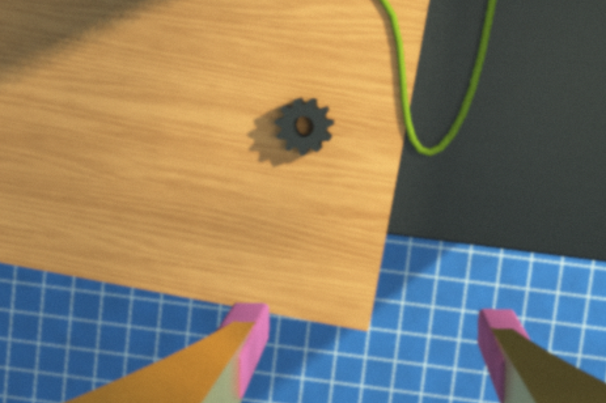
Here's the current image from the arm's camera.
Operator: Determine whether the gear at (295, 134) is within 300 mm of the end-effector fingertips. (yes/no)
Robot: yes
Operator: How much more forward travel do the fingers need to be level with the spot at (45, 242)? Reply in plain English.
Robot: Looks like 197 mm.
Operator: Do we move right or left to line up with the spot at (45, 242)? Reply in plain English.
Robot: I'm going with left.
